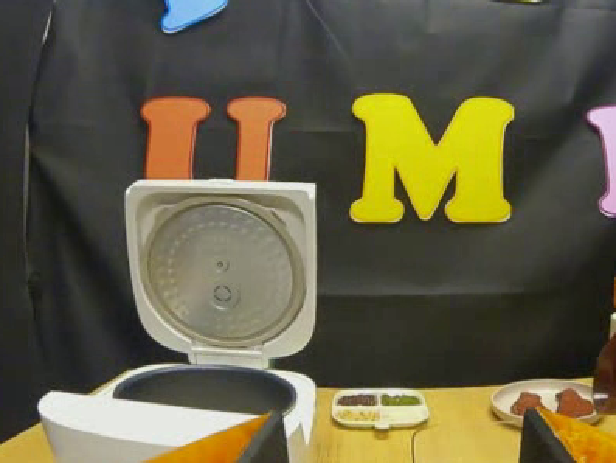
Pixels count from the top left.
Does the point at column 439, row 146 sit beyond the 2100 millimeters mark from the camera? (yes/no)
no

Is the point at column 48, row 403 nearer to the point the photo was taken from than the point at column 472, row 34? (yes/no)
yes

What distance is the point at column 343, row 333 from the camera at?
970 millimeters

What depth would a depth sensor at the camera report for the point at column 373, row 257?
973 millimeters

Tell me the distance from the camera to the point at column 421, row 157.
972 millimeters

